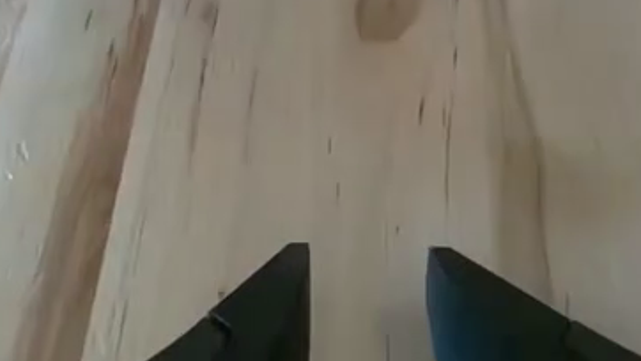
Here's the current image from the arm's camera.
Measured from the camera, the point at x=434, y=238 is 0.126 m away.
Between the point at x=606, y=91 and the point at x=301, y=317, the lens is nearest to the point at x=301, y=317.
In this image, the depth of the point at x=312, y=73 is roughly 0.151 m.
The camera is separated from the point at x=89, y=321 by 0.133 m.
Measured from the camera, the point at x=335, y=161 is 0.138 m away.
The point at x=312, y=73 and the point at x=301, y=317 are 0.080 m apart.
